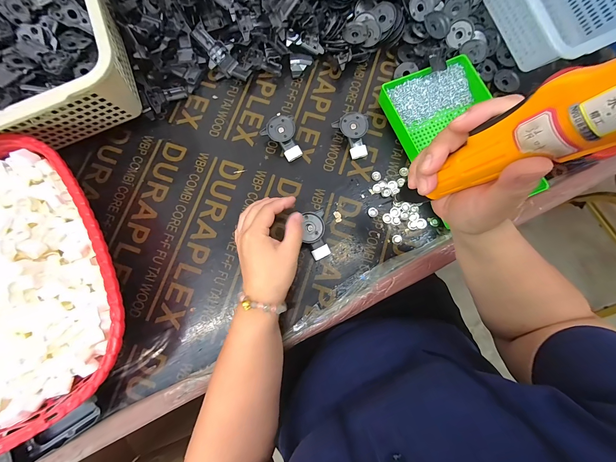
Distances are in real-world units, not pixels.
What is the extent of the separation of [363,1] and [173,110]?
36.6 cm

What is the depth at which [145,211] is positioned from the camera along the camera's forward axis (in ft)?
1.319

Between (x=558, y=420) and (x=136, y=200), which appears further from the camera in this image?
(x=136, y=200)

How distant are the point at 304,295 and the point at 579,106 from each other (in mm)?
326

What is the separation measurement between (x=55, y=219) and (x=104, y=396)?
0.790 feet

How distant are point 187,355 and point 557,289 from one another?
46.1 cm

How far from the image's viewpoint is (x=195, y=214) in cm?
40.3

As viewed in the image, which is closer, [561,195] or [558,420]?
[558,420]

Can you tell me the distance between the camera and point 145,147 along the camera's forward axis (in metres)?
0.423

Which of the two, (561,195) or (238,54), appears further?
(238,54)

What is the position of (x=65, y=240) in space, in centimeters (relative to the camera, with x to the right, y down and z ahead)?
(-31.3, 1.2, 33.7)

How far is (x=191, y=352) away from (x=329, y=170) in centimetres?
33.7

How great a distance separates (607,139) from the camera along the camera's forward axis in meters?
0.134

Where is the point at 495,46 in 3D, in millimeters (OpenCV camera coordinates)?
(324, -318, 450)

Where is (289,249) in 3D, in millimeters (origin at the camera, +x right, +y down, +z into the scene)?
(-23, 23, 320)

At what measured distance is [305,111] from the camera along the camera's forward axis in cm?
44.0

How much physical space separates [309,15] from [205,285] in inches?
17.36

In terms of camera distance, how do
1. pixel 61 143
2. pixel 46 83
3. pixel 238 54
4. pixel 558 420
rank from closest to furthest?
pixel 558 420
pixel 46 83
pixel 61 143
pixel 238 54

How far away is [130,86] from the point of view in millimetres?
395

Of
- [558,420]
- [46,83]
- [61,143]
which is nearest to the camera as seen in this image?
[558,420]

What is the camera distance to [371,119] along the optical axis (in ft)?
1.434

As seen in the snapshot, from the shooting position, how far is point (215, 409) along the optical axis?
29.6cm

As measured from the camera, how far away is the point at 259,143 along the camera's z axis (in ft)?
1.405
